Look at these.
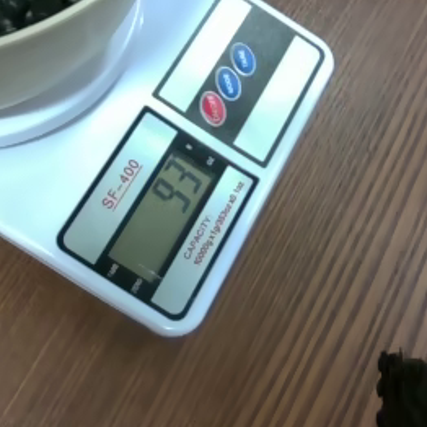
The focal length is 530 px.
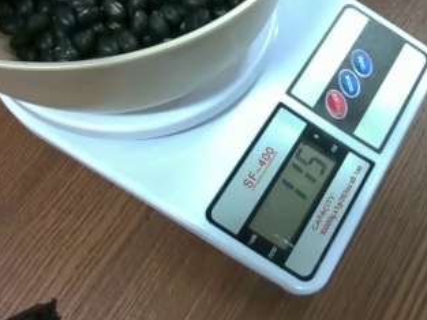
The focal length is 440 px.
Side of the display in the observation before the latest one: left.
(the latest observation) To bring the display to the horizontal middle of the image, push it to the left.
